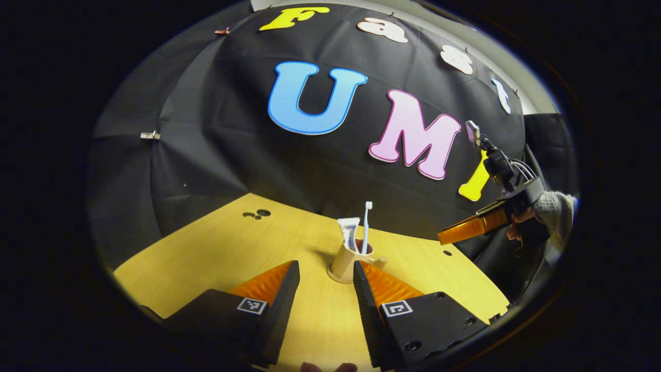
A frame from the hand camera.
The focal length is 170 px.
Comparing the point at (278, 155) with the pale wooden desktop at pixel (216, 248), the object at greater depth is the point at (278, 155).
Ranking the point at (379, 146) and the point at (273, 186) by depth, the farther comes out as the point at (273, 186).
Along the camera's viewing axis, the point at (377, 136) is 53.9 cm out.
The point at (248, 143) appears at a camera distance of 57.0 cm.
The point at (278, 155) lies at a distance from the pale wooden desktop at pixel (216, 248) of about 43.4 cm.
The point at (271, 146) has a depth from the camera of 58.1 cm.
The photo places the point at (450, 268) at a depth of 46.5 cm.
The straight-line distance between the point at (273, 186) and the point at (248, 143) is 22.9 cm.
